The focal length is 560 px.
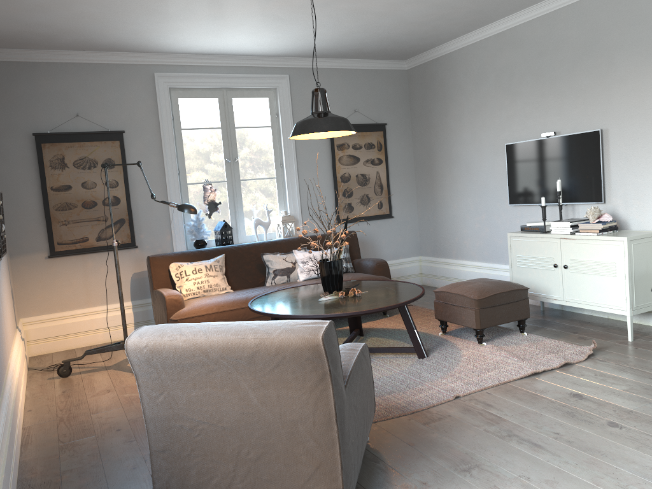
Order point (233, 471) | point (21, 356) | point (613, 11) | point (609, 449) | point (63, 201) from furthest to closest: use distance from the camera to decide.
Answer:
point (63, 201)
point (613, 11)
point (21, 356)
point (609, 449)
point (233, 471)

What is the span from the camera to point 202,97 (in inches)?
229

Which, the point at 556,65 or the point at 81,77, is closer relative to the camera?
the point at 556,65

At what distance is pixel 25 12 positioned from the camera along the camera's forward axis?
410 centimetres

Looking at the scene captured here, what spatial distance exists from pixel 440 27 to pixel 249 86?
203 cm

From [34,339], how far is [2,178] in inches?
58.1

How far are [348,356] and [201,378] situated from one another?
2.15 ft

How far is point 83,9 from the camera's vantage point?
415 centimetres

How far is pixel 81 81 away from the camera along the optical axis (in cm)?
528

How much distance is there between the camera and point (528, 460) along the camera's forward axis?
2496 millimetres

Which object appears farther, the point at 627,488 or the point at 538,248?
the point at 538,248

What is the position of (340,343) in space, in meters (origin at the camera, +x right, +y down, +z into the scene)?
(0.12, 0.84, 4.60)

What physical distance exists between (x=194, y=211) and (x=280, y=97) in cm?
236

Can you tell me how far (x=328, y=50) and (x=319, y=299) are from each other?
10.2ft

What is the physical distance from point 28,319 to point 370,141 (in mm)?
4032

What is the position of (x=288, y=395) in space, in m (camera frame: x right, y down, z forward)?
(-0.14, 0.56, 2.04)

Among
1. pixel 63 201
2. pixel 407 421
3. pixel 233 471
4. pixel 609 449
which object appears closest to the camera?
pixel 233 471

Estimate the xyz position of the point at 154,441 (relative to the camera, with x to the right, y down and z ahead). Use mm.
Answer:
(-678, 793, 2231)

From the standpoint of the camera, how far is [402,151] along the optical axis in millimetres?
6907

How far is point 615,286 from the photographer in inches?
162

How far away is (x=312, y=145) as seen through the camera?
6361 mm

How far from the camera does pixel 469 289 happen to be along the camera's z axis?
429 cm
